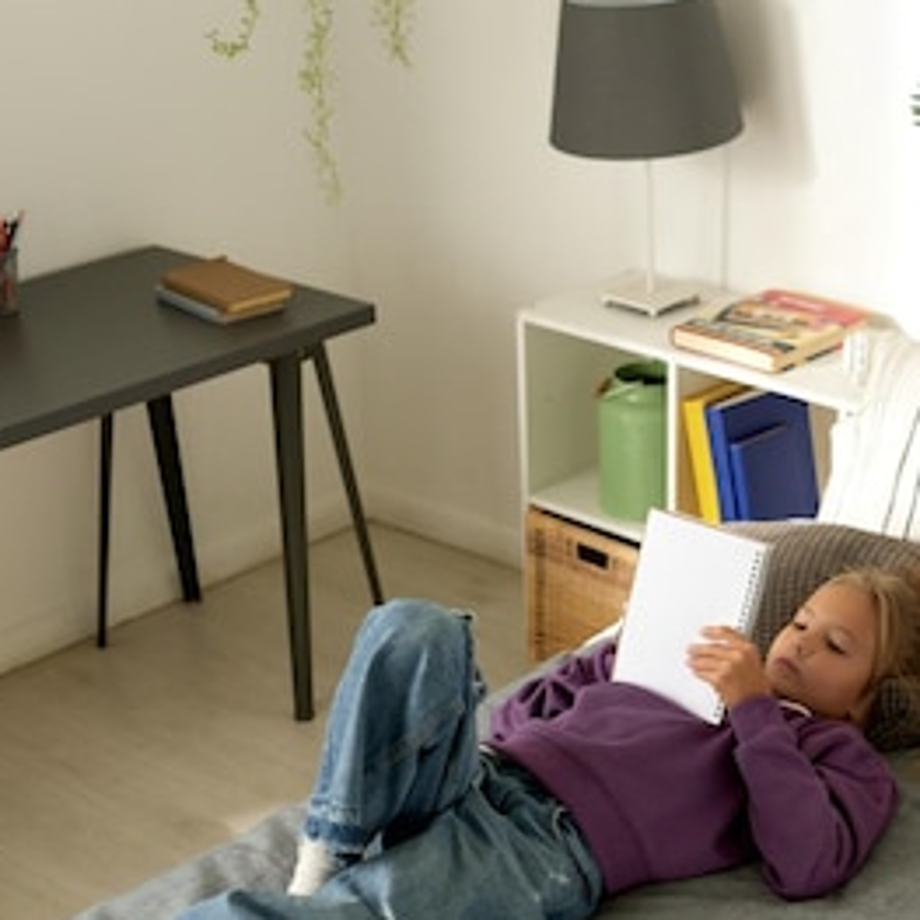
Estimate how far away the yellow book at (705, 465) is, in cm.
335.5
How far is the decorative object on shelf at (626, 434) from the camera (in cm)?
345.5
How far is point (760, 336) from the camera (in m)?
3.312
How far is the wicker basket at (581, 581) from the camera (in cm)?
353.6
